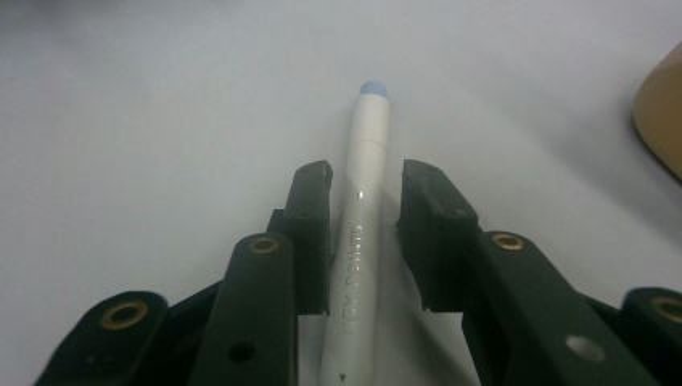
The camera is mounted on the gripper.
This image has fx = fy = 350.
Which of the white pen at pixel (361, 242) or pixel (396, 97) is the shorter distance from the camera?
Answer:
The white pen at pixel (361, 242).
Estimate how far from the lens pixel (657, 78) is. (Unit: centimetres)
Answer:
11.5 centimetres.
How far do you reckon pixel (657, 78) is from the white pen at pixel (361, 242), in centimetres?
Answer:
11.3 centimetres.
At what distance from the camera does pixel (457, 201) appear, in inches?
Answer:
3.0 inches.
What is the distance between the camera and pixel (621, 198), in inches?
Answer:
4.4 inches.
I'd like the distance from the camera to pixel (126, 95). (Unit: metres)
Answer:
0.133 metres.
